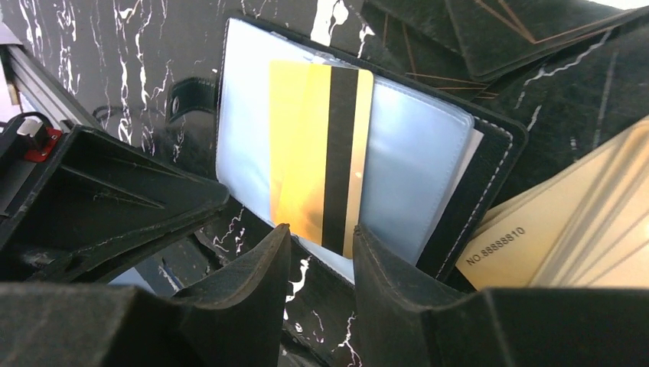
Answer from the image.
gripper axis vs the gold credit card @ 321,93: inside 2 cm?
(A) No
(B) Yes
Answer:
A
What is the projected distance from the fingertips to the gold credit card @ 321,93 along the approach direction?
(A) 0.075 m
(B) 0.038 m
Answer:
B
